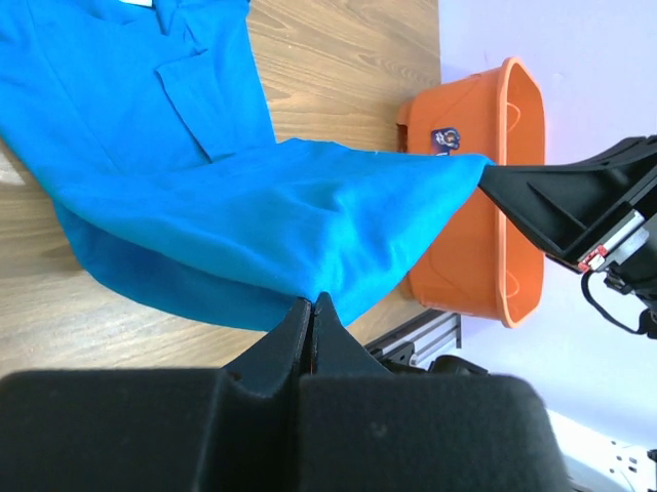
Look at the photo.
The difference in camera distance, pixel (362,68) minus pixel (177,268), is 343 millimetres.
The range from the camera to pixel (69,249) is 273 millimetres.
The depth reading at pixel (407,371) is 599 millimetres.
